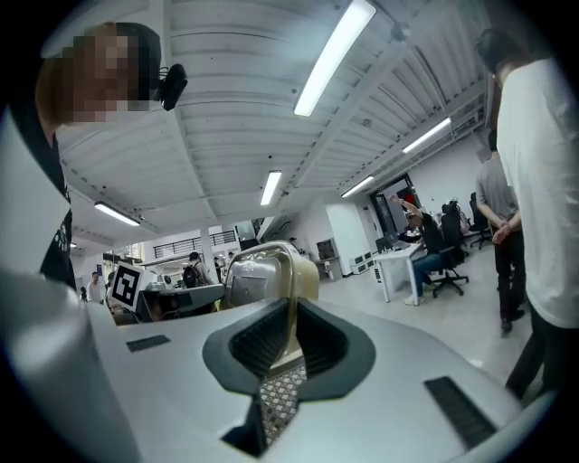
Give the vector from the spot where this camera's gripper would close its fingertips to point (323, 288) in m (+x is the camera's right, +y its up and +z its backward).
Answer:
(0.825, -1.469, -3.383)

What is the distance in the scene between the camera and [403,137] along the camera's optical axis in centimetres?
213.6

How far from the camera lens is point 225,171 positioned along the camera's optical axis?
2141mm

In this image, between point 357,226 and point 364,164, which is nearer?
point 364,164

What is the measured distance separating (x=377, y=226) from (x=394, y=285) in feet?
10.513

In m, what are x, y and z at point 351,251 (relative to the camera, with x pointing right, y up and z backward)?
(1.814, -0.598, -4.036)

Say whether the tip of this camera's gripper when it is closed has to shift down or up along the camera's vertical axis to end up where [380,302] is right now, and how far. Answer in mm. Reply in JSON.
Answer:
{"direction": "down", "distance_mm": 1064}

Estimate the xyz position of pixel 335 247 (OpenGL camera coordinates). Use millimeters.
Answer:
(1272, -445, -4014)

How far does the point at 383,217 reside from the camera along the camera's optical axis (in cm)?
448.9

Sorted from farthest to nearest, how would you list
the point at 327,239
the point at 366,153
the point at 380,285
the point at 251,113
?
the point at 327,239 → the point at 366,153 → the point at 380,285 → the point at 251,113

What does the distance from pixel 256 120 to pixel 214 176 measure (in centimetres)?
128.4

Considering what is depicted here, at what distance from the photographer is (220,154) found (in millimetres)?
1729

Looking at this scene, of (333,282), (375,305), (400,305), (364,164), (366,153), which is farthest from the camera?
(333,282)

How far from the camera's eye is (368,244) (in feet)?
14.271

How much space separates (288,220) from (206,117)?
4742mm

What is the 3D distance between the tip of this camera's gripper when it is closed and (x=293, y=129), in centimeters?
222.4

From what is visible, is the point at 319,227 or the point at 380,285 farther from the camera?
the point at 319,227

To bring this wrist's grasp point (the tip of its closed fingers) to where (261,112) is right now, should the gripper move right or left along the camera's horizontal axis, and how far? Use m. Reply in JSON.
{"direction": "left", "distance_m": 0.369}

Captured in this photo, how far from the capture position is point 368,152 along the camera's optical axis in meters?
2.632

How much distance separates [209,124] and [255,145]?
0.726 metres

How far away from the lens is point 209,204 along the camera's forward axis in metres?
2.763

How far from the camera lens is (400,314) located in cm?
132.5

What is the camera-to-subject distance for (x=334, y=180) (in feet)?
12.183

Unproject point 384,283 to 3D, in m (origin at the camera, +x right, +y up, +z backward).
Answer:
(1.376, -0.771, -1.776)

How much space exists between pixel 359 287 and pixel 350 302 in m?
0.705

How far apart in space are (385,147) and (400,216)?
110.53 inches

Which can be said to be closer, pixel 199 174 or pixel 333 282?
pixel 199 174
